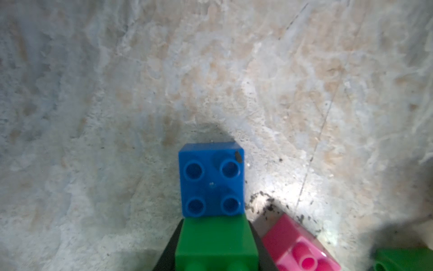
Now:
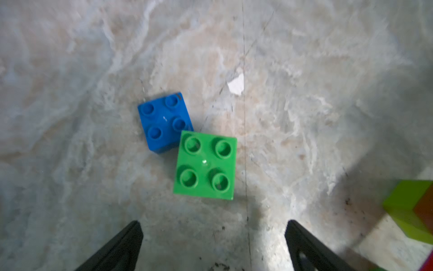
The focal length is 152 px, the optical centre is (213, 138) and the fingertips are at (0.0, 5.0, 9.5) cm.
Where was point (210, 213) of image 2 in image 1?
[270, 140]
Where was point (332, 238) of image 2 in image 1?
[396, 209]
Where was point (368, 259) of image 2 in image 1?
[422, 239]
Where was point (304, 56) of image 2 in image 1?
out of view
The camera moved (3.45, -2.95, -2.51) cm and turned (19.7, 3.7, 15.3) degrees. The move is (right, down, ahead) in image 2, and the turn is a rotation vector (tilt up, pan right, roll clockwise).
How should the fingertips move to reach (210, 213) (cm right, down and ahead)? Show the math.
Same point in image 1: (270, 140)
Lens distortion: small
Corrected for the turn = (270, 140) rotated by (-19.7, -3.7, -15.3) degrees = (267, 179)
Disparity in x = 267 - 210 = 57 px
Pixels from centre = 267 - 213 = 54 px
Depth = (focal length * move right - pixels from centre * move ahead) / disparity = (152 * 3.45 - 54 * (-2.51)) / 57 = (524.4 - (-135.54)) / 57 = 659.94 / 57 = 11.6 cm
Right of the camera ~ -0.2 cm
Down from the camera ~ 5.4 cm
From the fingertips = (right, down, depth) - fingertips = (-0.2, 5.4, 11.6) - (0.0, 5.0, 9.5) = (-0.2, 0.4, 2.1) cm
Would closing now pinch that exact spot? no
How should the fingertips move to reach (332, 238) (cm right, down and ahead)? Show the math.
Same point in image 1: (396, 209)
Lens distortion: small
Corrected for the turn = (396, 209) rotated by (-19.7, -3.7, -15.3) degrees = (423, 215)
Disparity in x = 423 - 332 = 91 px
Pixels from centre = 423 - 213 = 210 px
Depth = (focal length * move right - pixels from centre * move ahead) / disparity = (152 * 3.45 - 210 * (-2.51)) / 91 = (524.4 - (-527.1)) / 91 = 1051.5 / 91 = 11.6 cm
Right of the camera ~ 9.2 cm
Down from the camera ~ 7.2 cm
From the fingertips = (right, down, depth) - fingertips = (9.2, 7.2, 11.6) - (0.0, 5.0, 9.5) = (9.2, 2.2, 2.1) cm
Would closing now pinch that exact spot? no
